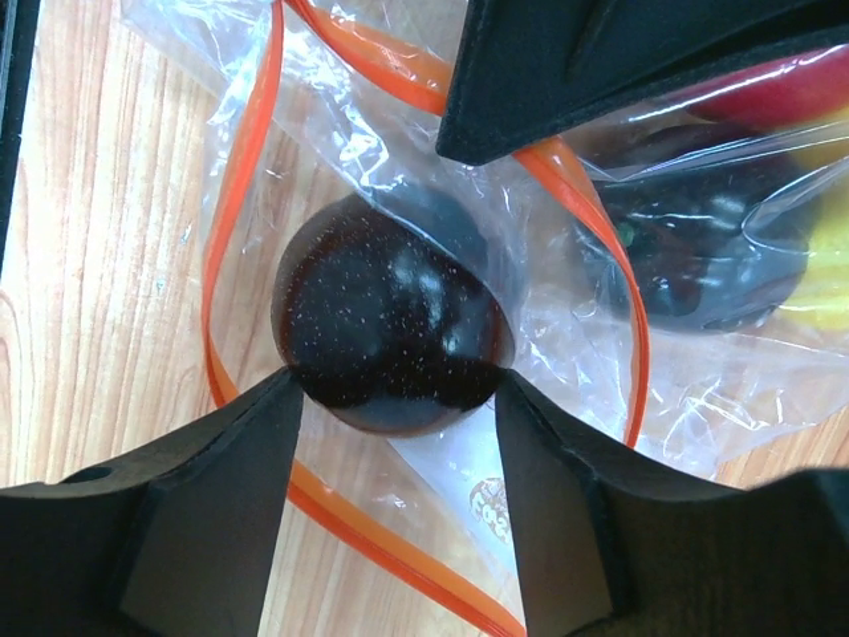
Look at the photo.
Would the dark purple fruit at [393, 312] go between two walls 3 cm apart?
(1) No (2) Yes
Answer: 1
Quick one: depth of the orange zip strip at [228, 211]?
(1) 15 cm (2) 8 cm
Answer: 1
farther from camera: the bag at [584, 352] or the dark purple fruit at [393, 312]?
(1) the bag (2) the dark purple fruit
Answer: 1
